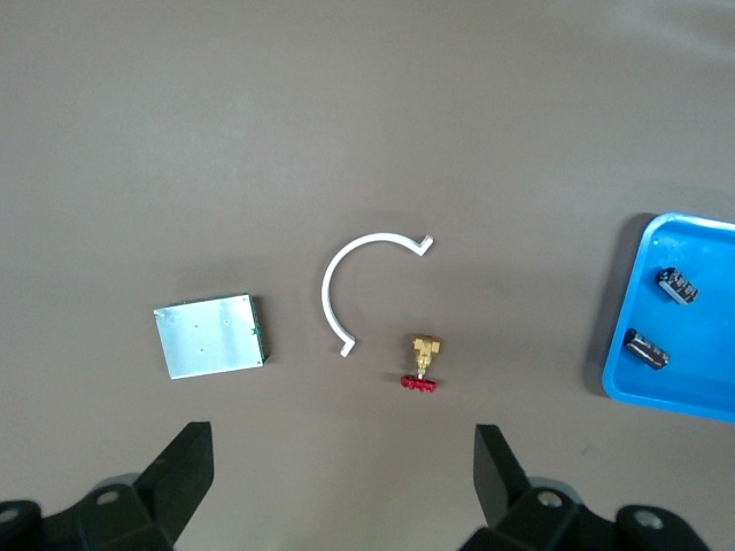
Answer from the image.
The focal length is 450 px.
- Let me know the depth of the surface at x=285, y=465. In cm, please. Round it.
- 66 centimetres
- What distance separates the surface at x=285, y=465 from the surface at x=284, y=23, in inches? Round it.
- 24 inches
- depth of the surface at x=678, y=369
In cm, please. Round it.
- 63 centimetres
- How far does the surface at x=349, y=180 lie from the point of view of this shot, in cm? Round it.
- 59 centimetres
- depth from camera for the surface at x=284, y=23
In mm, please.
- 561 millimetres
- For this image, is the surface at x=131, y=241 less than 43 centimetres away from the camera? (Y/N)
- N
